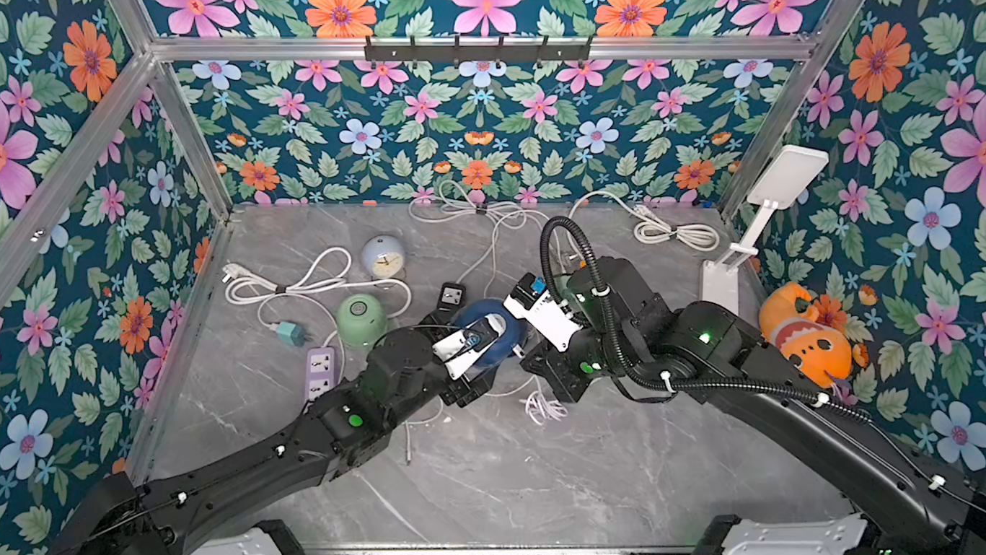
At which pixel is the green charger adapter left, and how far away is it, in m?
(292, 334), 0.976 m
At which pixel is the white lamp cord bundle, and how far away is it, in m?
(653, 229), 1.173 m
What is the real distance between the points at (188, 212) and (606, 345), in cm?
94.4
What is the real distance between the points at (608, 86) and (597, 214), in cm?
29.9
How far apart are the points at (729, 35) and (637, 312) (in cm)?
70.0
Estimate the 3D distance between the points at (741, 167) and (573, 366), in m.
0.825
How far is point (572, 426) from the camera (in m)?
0.901
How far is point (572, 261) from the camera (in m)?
1.108
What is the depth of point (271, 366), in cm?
97.2
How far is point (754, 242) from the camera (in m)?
0.966
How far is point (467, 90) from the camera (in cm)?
103.9
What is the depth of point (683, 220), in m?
1.207
